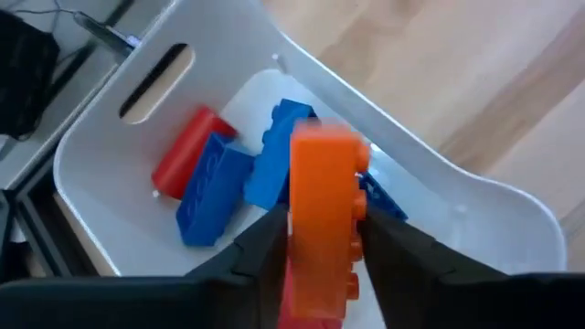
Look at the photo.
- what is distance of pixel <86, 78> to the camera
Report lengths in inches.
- 57.0 inches
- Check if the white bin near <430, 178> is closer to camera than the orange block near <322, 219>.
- No
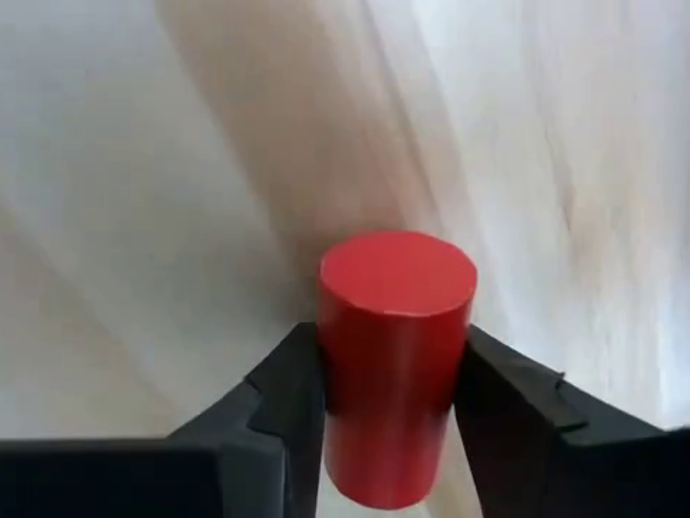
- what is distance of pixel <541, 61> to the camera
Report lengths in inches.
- 3.9 inches
